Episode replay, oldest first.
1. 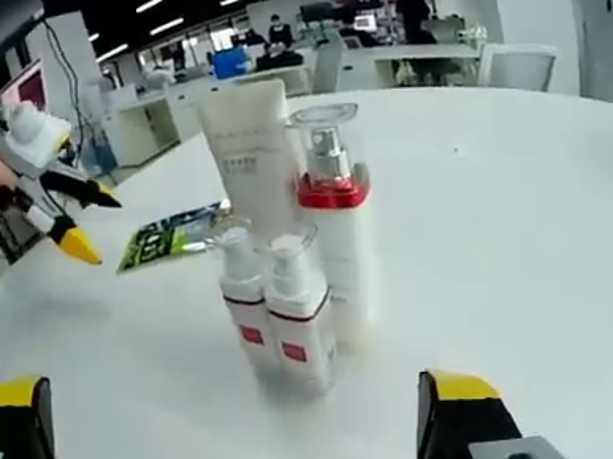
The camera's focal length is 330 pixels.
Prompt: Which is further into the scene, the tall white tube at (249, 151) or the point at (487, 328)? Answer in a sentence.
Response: The point at (487, 328) is further away.

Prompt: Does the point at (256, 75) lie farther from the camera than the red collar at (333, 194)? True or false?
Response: true

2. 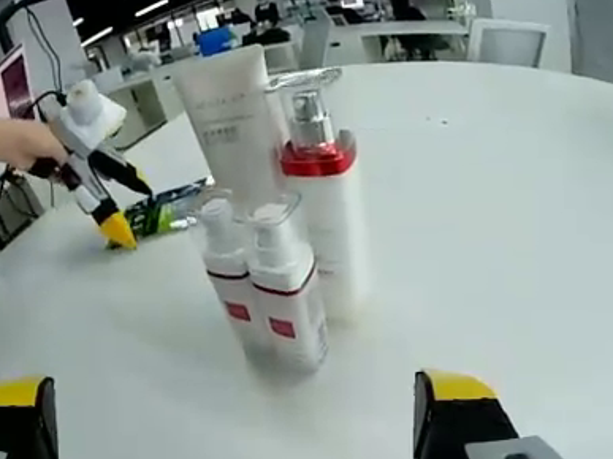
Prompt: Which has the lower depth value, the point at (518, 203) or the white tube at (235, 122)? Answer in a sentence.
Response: The white tube at (235, 122) is closer to the camera.

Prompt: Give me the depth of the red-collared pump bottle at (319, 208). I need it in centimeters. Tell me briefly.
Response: Around 18.2 centimeters.

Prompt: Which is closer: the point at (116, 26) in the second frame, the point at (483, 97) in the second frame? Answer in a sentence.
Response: The point at (483, 97) in the second frame is closest.

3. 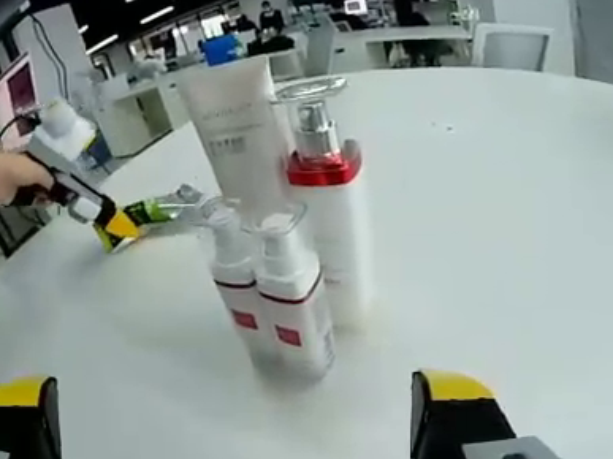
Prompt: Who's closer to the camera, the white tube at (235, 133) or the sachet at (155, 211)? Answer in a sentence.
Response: I'd say the white tube.

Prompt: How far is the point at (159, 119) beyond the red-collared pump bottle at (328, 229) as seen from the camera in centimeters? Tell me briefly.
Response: By about 337.2 centimeters.

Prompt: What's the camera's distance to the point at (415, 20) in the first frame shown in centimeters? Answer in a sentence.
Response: That's 338.4 centimeters.

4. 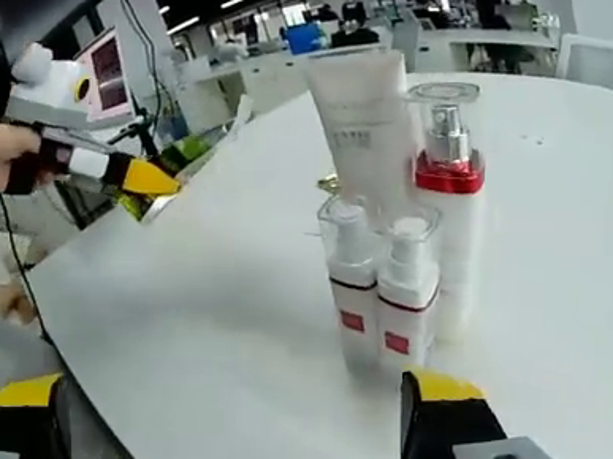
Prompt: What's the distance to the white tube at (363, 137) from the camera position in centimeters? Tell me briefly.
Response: About 18.4 centimeters from the camera.

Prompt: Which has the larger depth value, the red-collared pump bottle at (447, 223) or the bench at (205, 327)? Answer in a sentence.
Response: The bench is the more distant one.

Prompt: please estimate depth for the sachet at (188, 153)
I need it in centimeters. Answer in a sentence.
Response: Its depth is about 27.3 centimeters.

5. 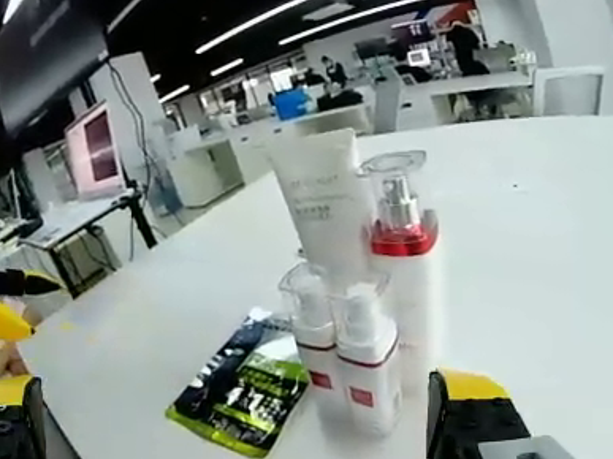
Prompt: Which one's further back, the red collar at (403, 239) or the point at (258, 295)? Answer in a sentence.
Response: The point at (258, 295) is farther.

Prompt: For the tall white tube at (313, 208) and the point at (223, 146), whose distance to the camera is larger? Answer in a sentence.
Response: The point at (223, 146) is further.

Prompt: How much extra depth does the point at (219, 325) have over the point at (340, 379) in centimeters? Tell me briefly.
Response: About 18.7 centimeters further away.

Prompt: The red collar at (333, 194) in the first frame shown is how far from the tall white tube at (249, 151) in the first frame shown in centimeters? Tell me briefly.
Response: Close to 5.7 centimeters.

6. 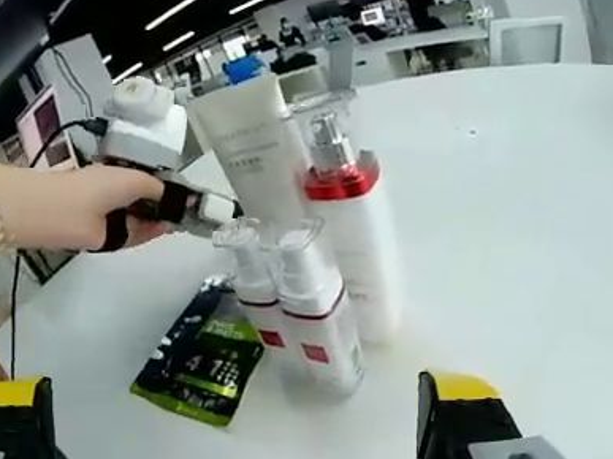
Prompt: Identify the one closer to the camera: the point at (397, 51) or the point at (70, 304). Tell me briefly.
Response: The point at (70, 304).

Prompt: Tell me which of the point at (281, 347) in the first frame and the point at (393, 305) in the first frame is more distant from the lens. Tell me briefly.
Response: Probably the point at (393, 305) in the first frame.

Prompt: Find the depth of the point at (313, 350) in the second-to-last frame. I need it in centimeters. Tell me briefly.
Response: Roughly 18.8 centimeters from the viewpoint.

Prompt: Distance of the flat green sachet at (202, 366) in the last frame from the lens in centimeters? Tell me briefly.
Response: Looks like 24.8 centimeters.

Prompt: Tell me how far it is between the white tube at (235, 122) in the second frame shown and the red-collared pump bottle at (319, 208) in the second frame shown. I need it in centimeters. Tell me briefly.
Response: About 6.7 centimeters.

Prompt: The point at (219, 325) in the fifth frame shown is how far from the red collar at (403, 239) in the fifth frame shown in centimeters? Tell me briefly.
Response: Just about 26.8 centimeters.

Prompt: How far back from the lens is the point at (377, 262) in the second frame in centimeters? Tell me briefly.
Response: About 28.5 centimeters from the camera.

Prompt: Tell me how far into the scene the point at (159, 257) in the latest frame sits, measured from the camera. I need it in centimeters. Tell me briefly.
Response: Roughly 45.5 centimeters from the viewpoint.

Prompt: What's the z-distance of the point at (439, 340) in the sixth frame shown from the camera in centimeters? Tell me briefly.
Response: About 21.5 centimeters.

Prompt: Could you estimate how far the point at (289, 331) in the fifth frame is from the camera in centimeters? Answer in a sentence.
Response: The depth is 32.6 centimeters.

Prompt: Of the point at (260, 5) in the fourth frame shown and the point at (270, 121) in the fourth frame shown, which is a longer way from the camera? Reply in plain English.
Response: Looks like the point at (260, 5) in the fourth frame shown.

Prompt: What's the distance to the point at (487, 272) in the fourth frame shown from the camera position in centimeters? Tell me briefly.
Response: 26.5 centimeters or so.

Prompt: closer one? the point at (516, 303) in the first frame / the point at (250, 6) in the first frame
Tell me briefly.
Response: the point at (516, 303) in the first frame

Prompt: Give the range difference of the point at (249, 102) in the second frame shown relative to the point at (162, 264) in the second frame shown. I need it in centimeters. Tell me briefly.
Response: Looks like -16.0 centimeters.

